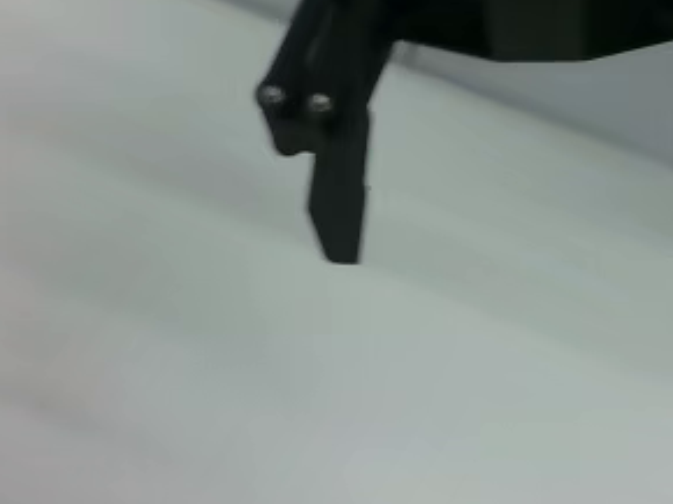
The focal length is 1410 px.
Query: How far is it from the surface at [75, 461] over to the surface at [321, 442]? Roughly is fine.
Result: The surface at [75, 461] and the surface at [321, 442] are 92 mm apart.
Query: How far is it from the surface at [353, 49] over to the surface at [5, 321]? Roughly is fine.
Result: The surface at [353, 49] and the surface at [5, 321] are 207 mm apart.
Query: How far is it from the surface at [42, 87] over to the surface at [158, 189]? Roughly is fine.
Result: The surface at [42, 87] and the surface at [158, 189] are 97 mm apart.
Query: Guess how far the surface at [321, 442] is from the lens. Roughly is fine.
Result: The range from the camera to the surface at [321, 442] is 489 mm.
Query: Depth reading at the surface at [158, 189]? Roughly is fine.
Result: The surface at [158, 189] lies at roughly 614 mm from the camera.
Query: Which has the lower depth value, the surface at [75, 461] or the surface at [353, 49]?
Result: Of the surface at [75, 461] and the surface at [353, 49], the one in front from the camera's view is the surface at [353, 49].
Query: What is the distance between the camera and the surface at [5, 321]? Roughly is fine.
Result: The camera's distance to the surface at [5, 321] comes out to 488 mm.
